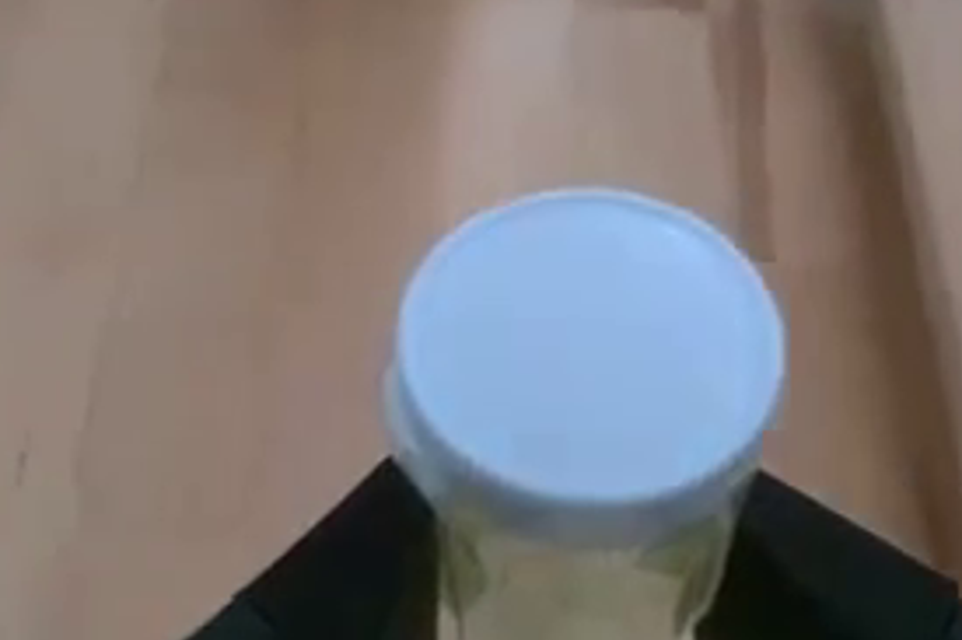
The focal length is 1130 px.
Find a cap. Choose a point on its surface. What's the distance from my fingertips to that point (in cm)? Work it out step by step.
Where the fingertips would meet: at (560, 512), depth ≈ 10.9 cm
Cap: at (582, 382), depth ≈ 7.4 cm
Forward = object depth − fingertip depth = 7.4 − 10.9 = -3.5 cm
Right of the fingertips ≈ -0.2 cm
Down from the fingertips ≈ -1.4 cm
Distance = √(forward² + right² + down²) = √((-3.5)² + (-0.2)² + (-1.4)²) = 3.8 cm
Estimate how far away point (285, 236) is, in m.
0.34
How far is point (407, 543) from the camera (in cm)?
8.6
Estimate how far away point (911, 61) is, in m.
0.35
